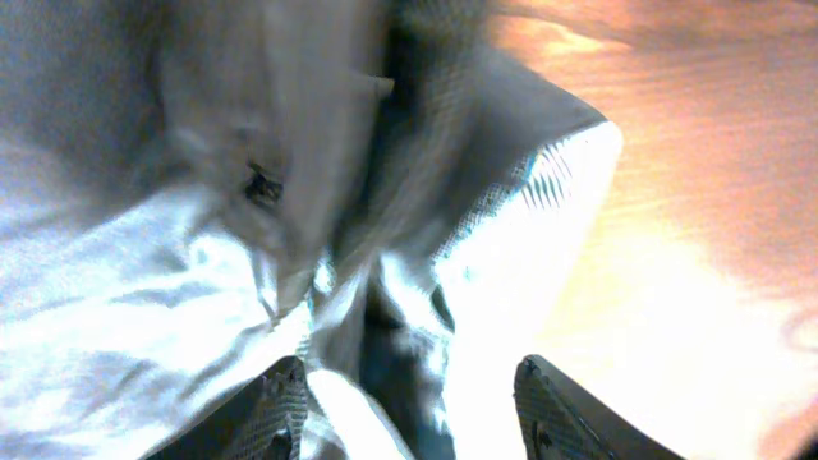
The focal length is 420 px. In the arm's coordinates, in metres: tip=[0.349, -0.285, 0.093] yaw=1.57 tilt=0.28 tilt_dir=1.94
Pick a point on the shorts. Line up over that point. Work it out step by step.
Shorts: at (193, 256)
Going straight down, the gripper lands at: (353, 235)
Offset right in the picture ≈ -0.068 m
Offset up in the picture ≈ -0.008 m
Picture right, in the arm's axes = (cos(yaw), sin(yaw)) = (cos(1.57), sin(1.57)) = (0.001, 1.000)
Picture up, in the arm's axes = (-sin(yaw), cos(yaw)) = (-1.000, 0.001)
Move = offset right × picture right + offset up × picture up = -0.068 × (0.001, 1.000) + (-0.008) × (-1.000, 0.001) = (0.008, -0.068) m
Goal = tip + move = (0.349, -0.285) + (0.008, -0.068) = (0.357, -0.353) m
Distance to move = √(0.008² + (-0.068)²) = 0.068 m
Lined up before moving (within 0.02 m)? 0.068 ≥ 0.02, so no
